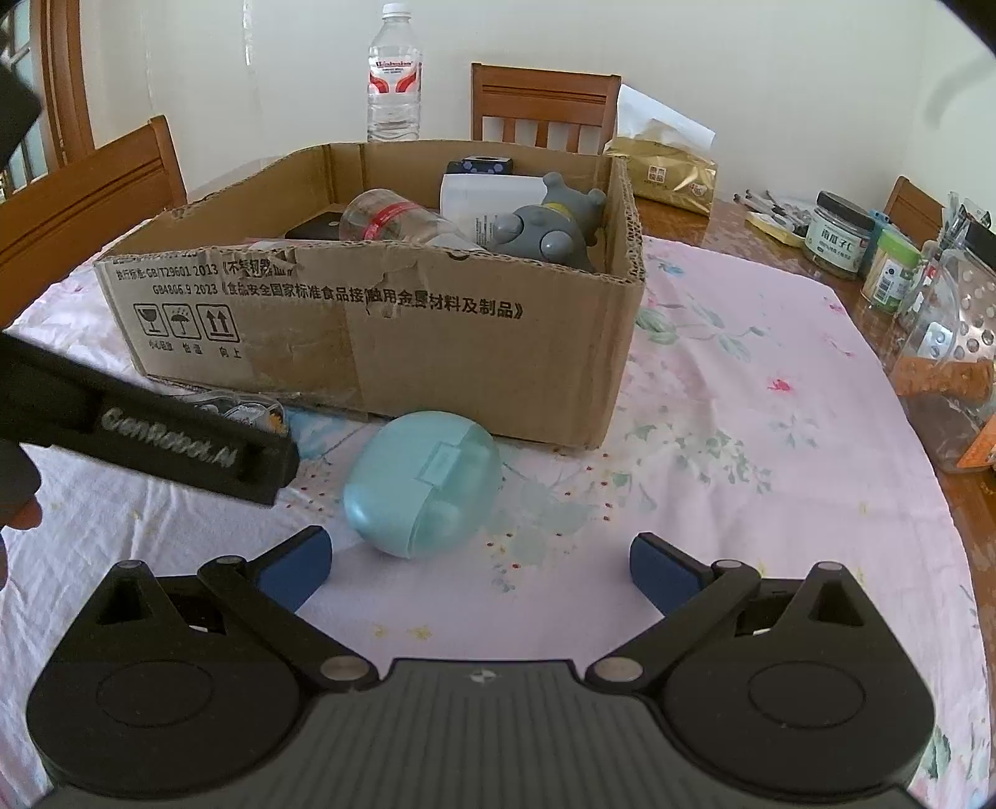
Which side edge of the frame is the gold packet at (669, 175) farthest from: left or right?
left
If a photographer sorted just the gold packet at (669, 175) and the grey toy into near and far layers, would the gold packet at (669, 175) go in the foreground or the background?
the background
